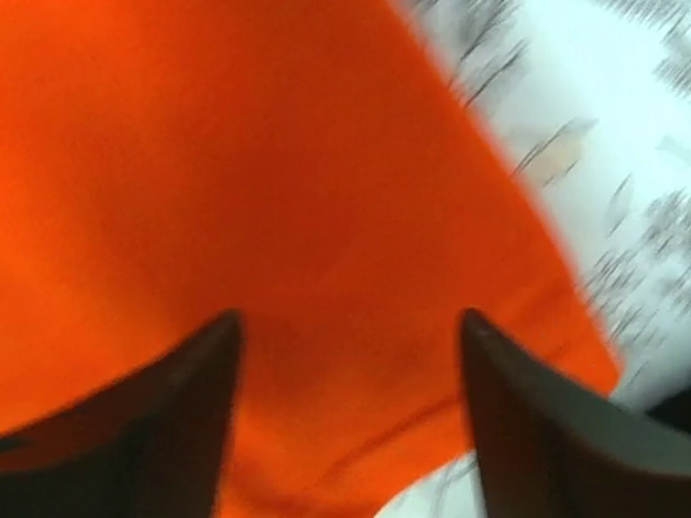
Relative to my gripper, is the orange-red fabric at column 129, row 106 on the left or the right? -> left
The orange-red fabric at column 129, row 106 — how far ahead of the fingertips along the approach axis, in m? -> 0.027 m
